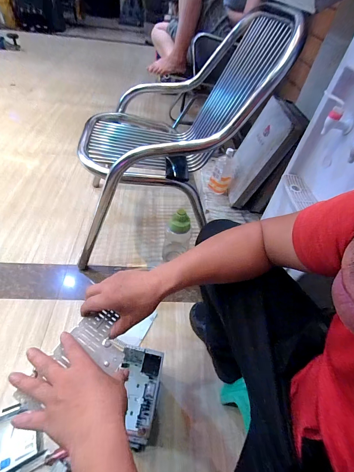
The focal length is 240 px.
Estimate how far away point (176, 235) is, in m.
0.881
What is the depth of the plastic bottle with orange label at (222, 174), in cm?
118.3
